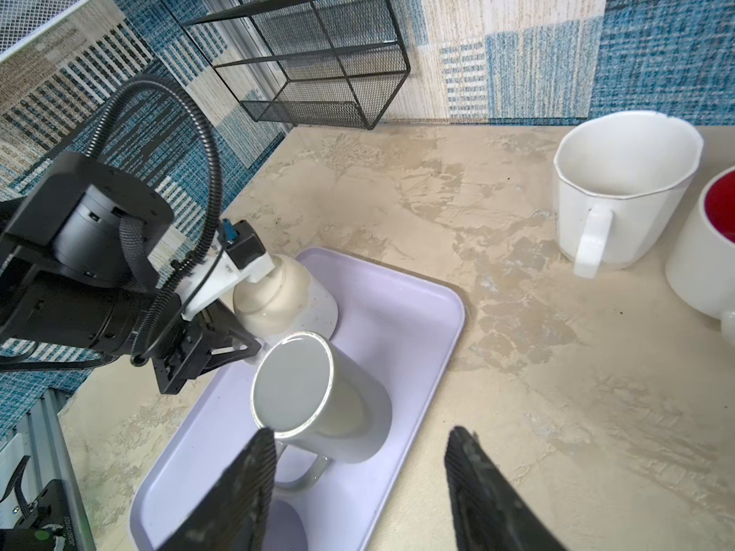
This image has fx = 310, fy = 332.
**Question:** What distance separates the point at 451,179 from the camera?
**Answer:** 0.44 m

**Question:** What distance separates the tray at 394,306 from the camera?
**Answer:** 0.37 m

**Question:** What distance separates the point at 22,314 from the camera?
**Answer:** 0.19 m

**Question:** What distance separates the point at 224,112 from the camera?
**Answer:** 0.68 m

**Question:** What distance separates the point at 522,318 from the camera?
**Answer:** 0.31 m

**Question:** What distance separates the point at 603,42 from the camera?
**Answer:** 0.35 m

